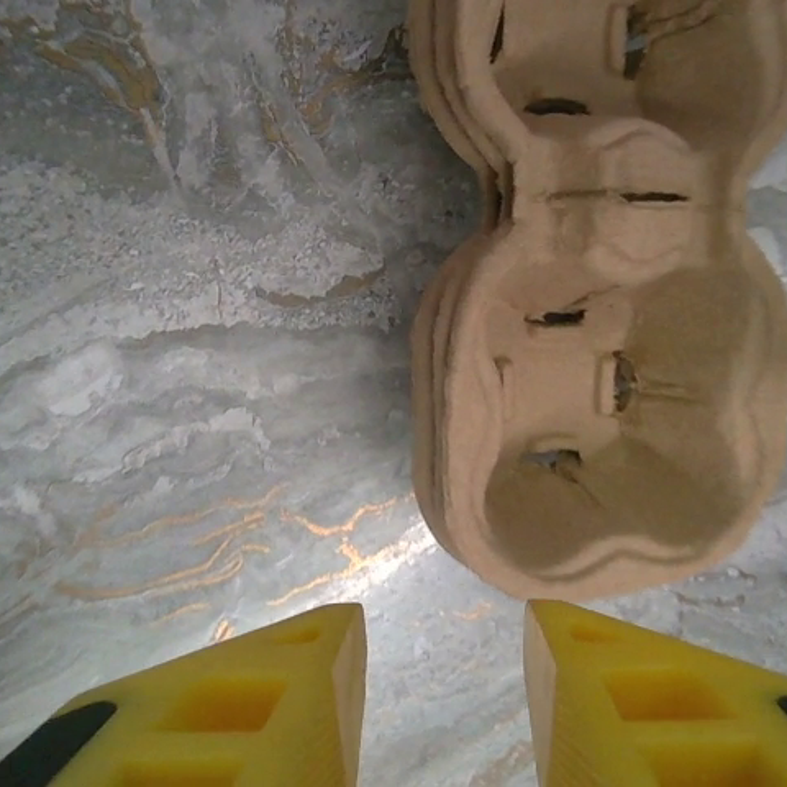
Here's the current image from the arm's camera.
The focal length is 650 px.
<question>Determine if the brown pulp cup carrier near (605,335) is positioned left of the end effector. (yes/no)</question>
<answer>No</answer>
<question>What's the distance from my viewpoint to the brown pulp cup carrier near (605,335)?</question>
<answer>About 21.2 cm from the camera.</answer>
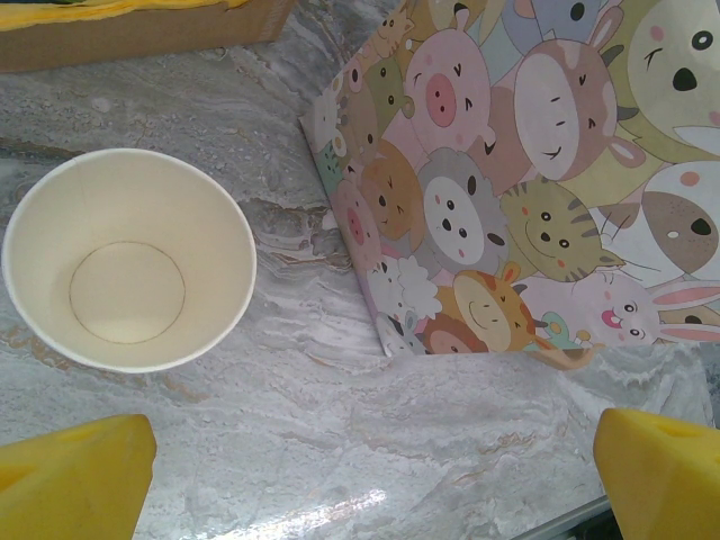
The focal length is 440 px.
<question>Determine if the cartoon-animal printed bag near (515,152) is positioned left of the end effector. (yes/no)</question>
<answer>No</answer>
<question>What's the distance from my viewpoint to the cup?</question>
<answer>About 26.1 cm from the camera.</answer>
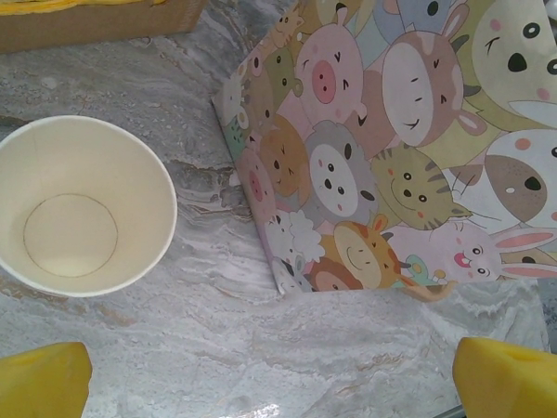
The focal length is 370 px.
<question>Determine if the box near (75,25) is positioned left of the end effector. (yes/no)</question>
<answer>Yes</answer>
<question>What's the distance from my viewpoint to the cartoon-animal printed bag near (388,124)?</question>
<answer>About 19.3 cm from the camera.</answer>
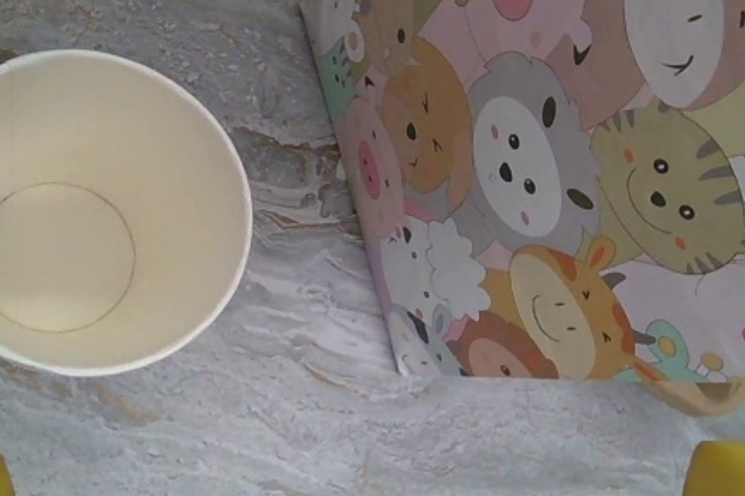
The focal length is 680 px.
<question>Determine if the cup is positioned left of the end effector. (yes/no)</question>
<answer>Yes</answer>
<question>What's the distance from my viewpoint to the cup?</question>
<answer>About 27.8 cm from the camera.</answer>
